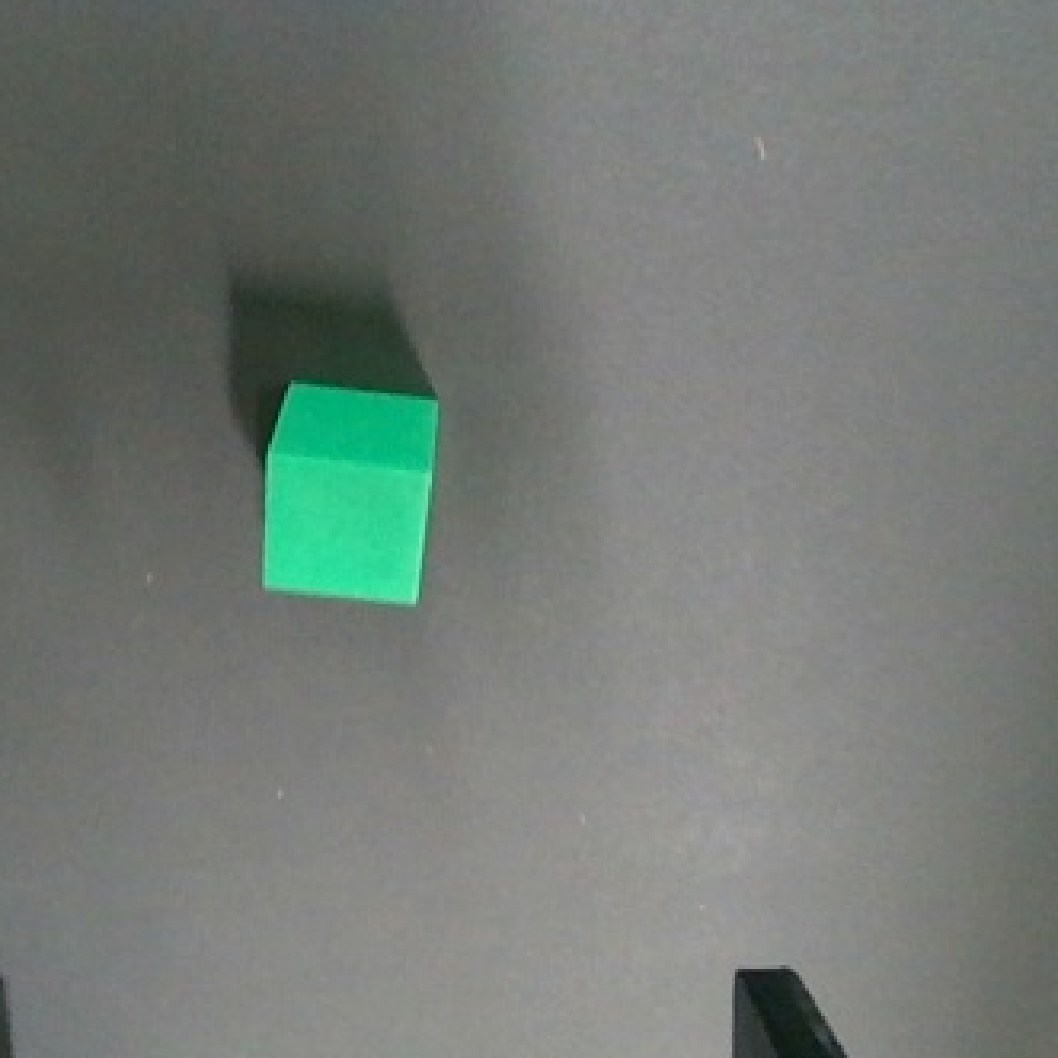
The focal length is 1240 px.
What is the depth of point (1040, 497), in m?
0.299
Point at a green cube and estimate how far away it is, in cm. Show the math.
Location: (356, 452)
Opposite edges: (336, 594), (357, 391)
Apparent span = √((357 - 336)² + (594 - 391)²) = 204 px
Physical span ≈ 4.7 cm
Distance from the camera = focal length × physical span / apparent span = 1240 × 4.7 / 204 = 28.6 cm
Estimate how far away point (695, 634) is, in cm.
32.7
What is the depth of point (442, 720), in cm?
34.6
